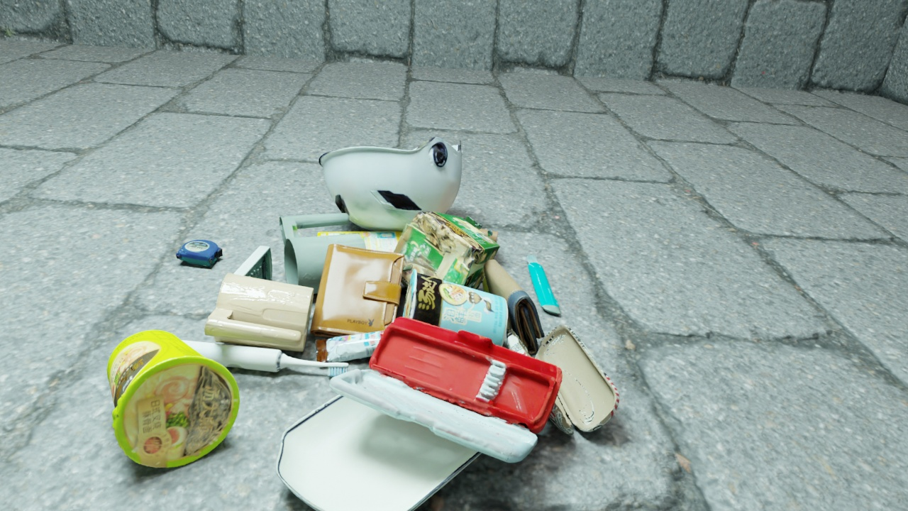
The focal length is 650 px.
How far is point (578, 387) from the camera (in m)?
0.701
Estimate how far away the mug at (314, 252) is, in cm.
93.6
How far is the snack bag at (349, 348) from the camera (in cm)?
79.3
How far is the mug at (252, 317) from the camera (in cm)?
76.8
